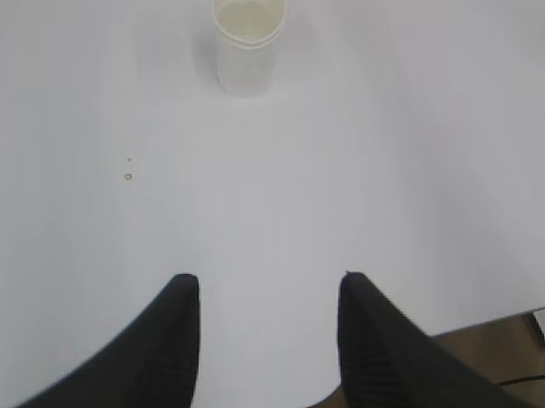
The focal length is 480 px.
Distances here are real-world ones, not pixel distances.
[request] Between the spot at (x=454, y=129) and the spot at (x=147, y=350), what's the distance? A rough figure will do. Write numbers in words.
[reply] eighteen inches
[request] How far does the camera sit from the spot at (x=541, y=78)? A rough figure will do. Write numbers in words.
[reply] twenty inches
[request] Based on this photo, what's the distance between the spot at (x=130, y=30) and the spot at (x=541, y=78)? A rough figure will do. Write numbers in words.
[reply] seventeen inches
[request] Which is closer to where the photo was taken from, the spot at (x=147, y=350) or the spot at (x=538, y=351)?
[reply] the spot at (x=147, y=350)
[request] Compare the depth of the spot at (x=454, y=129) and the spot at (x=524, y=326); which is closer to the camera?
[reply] the spot at (x=454, y=129)
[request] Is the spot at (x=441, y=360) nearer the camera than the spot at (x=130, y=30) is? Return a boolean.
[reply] true
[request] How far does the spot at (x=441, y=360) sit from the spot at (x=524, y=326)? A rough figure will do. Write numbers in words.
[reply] forty-eight inches
